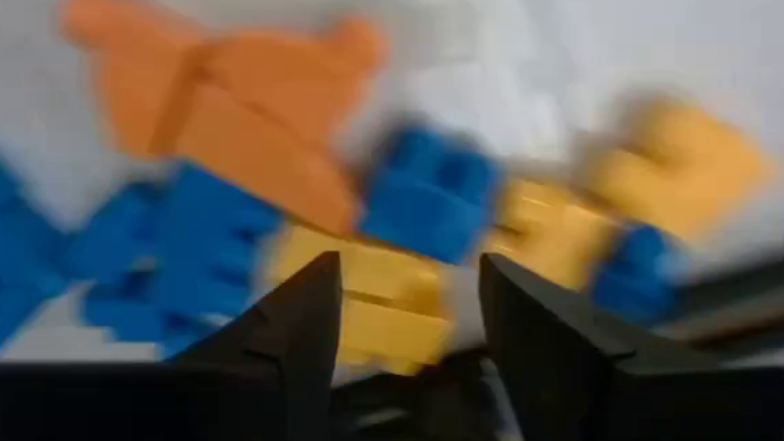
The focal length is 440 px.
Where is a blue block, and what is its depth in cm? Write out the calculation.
Pixel: (428, 202)
Edge pixels: (370, 171), (494, 214)
Apparent size = √((494 - 370)² + (214 - 171)²) = 131 px
Actual size ≈ 6.9 cm
Distance = focal length · actual size / apparent size = 440 · 6.9 / 131 = 23.2 cm
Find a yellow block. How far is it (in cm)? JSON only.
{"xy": [371, 298], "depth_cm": 25.6}
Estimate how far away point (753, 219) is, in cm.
26.3
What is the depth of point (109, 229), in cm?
23.4
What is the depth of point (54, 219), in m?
0.27
